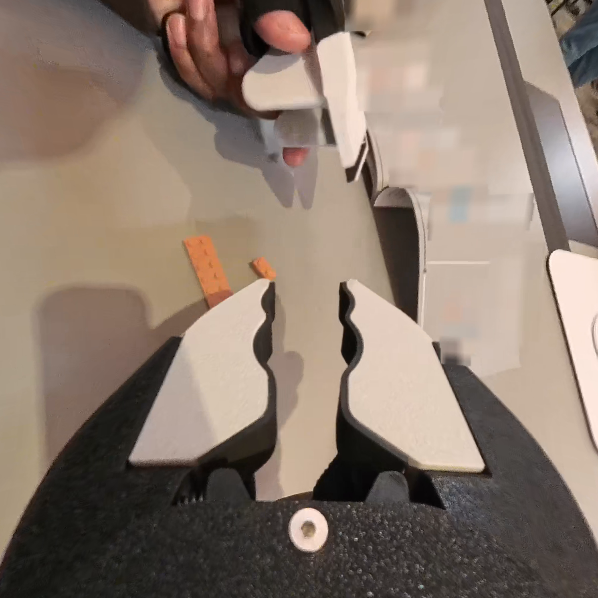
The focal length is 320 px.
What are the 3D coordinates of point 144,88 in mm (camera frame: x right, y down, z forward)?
(-102, -140, 221)

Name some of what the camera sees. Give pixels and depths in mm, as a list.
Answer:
- long orange studded lego plate (207, 269): 201 mm
- grey table (49, 210): 179 mm

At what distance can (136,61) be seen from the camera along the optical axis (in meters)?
0.225

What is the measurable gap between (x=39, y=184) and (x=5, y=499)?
0.502ft

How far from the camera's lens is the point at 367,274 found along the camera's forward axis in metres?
0.251

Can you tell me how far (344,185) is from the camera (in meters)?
0.268

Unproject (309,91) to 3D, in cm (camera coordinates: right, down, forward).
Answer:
(0.6, -10.3, 16.2)

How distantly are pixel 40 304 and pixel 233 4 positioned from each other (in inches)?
7.72

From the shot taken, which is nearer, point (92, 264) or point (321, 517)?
point (321, 517)

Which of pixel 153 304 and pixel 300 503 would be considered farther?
pixel 153 304

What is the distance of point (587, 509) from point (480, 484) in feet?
1.125

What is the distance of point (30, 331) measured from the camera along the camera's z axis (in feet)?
0.527

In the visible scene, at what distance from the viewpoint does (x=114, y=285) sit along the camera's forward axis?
0.180m

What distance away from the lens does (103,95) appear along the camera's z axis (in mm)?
209

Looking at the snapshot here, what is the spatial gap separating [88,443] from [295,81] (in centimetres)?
17.4

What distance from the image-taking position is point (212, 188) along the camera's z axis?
22.0 cm

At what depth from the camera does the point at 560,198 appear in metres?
0.409
